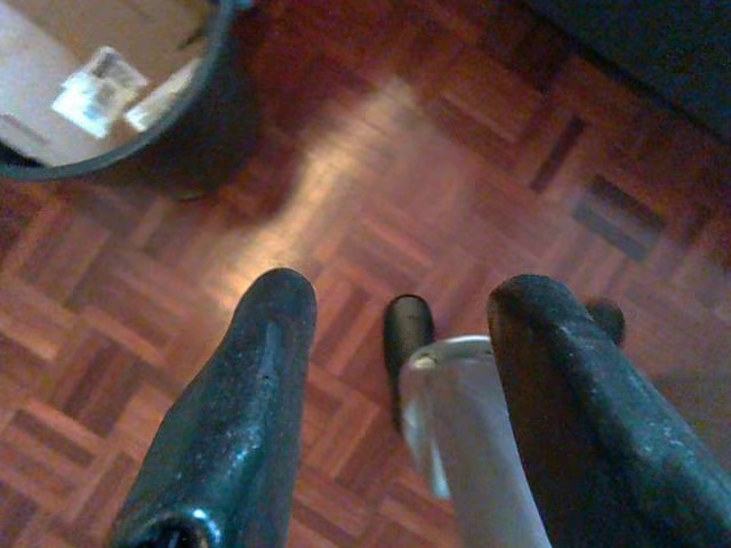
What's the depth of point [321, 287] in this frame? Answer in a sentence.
Point [321, 287] is at a depth of 64.2 centimetres.
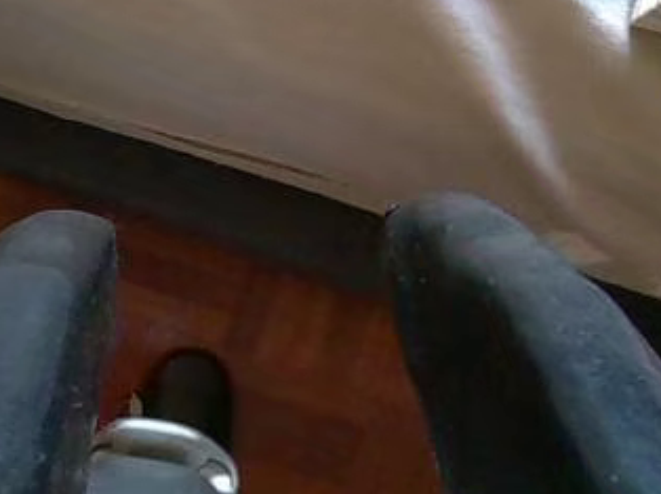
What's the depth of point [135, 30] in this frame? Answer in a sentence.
Point [135, 30] is at a depth of 27.2 centimetres.
